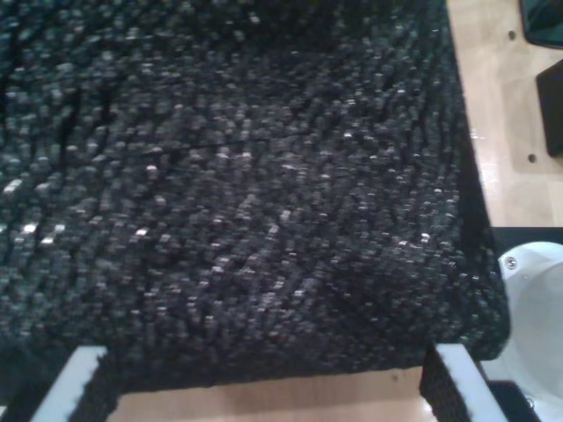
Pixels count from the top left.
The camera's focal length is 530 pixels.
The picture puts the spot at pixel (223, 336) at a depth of 23.9 cm.
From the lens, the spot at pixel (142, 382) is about 23.5 cm away.
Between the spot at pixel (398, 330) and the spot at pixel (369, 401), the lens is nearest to the spot at pixel (398, 330).
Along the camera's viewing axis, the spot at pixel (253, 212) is 25.2 cm out.
